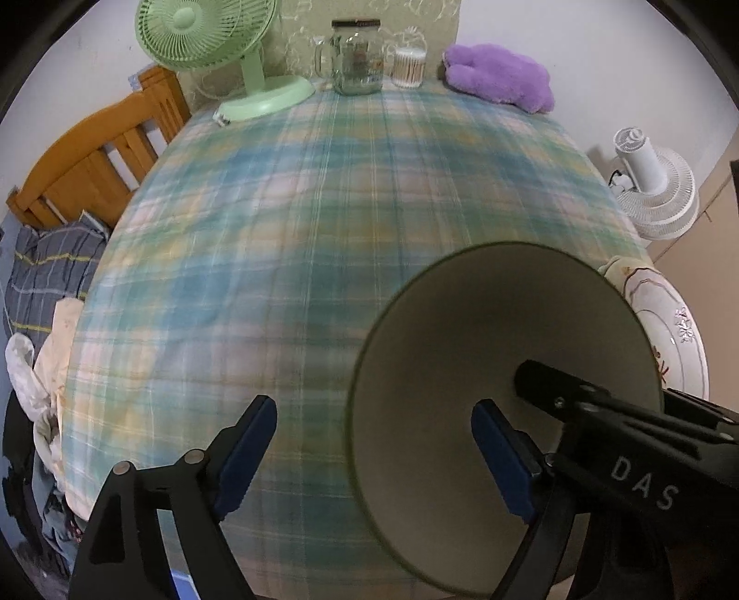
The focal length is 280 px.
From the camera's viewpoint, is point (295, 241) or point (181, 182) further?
point (181, 182)

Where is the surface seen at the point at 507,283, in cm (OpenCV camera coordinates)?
(5.2, -1.5, 10.1)

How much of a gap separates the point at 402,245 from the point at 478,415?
153 mm

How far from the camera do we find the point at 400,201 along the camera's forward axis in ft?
0.778

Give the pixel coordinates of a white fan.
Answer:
[651,184]

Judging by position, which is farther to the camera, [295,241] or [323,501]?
[295,241]

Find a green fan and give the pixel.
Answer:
[208,27]

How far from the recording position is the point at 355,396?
0.077m

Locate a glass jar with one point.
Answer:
(358, 55)

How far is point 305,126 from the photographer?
0.972 feet

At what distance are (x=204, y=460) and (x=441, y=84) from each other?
1.989 ft

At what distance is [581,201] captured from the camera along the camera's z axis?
262 millimetres

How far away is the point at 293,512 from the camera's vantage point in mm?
141

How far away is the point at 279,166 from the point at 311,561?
34.6cm

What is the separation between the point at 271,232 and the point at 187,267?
83mm

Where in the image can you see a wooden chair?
(101, 153)

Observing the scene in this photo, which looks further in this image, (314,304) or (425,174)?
(425,174)

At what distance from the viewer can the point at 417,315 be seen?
9.2 centimetres

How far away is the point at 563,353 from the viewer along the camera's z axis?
0.110 metres

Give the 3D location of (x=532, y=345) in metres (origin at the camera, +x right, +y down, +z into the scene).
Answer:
(0.073, 0.011, 0.116)

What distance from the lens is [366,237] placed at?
219mm

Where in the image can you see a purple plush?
(499, 76)
